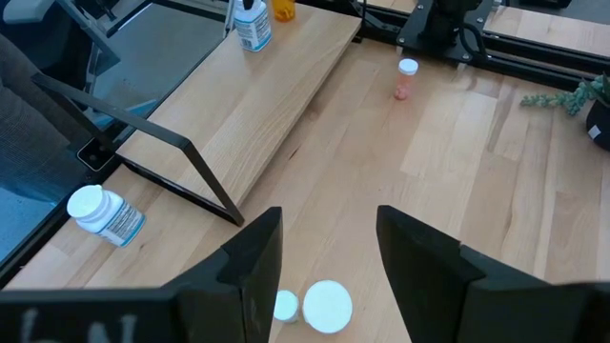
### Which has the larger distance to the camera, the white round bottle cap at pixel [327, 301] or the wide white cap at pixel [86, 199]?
the wide white cap

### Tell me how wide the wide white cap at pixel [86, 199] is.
around 0.037 metres

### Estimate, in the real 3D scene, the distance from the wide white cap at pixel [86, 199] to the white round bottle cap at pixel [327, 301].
around 0.284 metres

